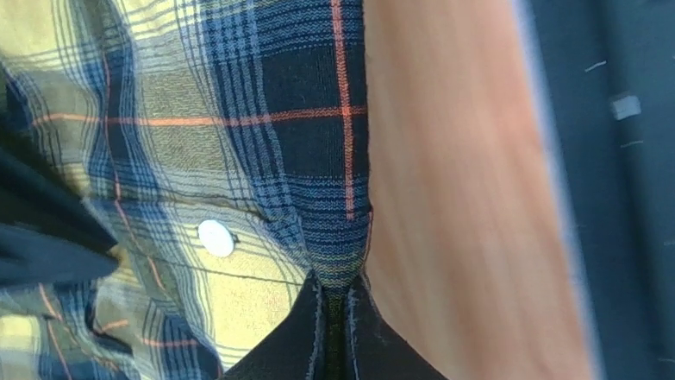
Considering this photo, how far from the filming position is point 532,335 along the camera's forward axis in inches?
8.62

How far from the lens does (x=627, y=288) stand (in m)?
0.20

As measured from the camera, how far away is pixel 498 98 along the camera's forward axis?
0.20 meters

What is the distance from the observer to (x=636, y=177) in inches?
7.35

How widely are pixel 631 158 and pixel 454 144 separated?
0.197 feet

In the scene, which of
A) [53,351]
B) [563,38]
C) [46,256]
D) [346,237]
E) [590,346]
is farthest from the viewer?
[53,351]

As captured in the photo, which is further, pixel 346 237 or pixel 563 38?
pixel 563 38

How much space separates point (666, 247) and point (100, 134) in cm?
22.3

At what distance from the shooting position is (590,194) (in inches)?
7.70

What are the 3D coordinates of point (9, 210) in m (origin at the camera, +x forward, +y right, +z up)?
(0.235, -0.138, -0.009)

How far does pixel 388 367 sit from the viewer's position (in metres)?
0.08

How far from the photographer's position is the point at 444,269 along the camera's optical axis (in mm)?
228

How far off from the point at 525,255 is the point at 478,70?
7.2 cm

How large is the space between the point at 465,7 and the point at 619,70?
0.06 meters

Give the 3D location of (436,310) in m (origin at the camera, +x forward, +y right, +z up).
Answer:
(0.234, 0.042, -0.051)

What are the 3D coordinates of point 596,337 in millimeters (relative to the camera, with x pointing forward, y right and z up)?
(208, 98, -56)

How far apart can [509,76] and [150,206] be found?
0.14m

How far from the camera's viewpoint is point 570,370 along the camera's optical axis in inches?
8.52

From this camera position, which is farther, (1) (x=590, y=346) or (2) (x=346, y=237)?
(1) (x=590, y=346)

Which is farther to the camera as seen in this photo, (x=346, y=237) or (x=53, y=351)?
(x=53, y=351)

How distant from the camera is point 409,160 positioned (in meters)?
0.22

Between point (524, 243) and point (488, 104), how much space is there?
0.05 metres

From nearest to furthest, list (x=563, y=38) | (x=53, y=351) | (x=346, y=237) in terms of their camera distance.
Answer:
1. (x=346, y=237)
2. (x=563, y=38)
3. (x=53, y=351)
